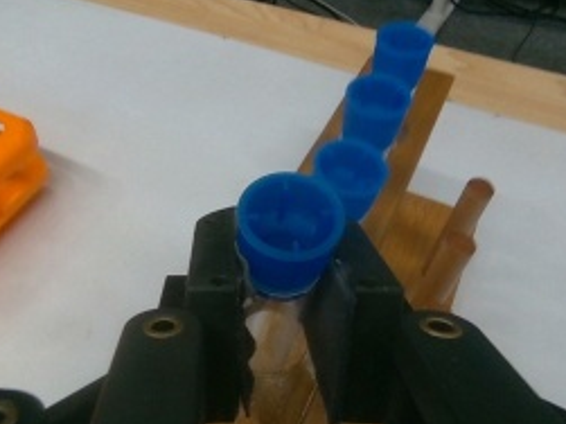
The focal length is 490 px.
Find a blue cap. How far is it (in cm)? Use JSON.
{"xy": [289, 213], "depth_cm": 8.5}
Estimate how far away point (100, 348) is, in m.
0.219
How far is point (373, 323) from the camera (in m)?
0.074
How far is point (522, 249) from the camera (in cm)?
24.2
